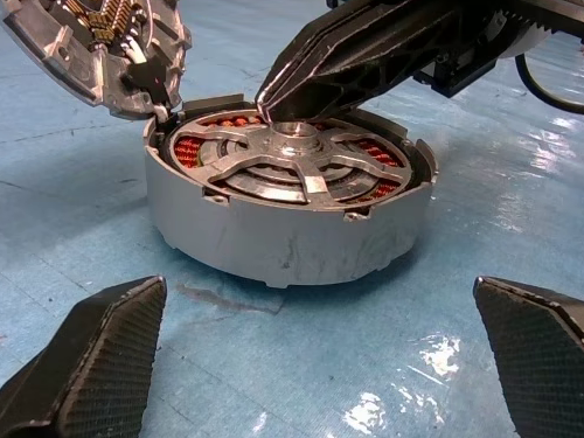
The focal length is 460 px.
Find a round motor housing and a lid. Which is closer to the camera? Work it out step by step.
Round motor housing: at (280, 206), depth ~ 11.2 cm
Lid: at (108, 34), depth ~ 14.3 cm
Depths: 11.2 < 14.3
Closer: round motor housing
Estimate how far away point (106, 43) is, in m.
0.141
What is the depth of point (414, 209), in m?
0.133
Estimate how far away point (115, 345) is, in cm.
7.7
